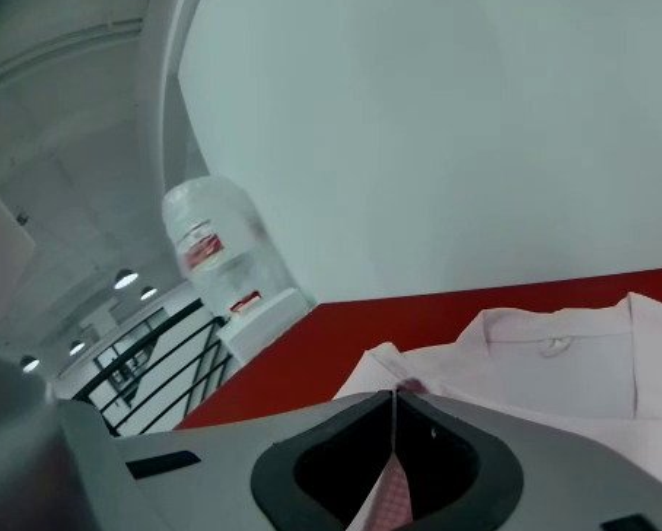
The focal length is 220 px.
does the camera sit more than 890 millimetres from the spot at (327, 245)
no
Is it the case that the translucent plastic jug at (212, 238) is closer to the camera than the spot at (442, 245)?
no
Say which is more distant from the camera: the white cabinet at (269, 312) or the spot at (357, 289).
The white cabinet at (269, 312), by depth.
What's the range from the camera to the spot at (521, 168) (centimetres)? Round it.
21 centimetres.
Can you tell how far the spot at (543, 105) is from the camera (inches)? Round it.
6 inches, roughly.
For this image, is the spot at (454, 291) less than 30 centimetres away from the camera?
no
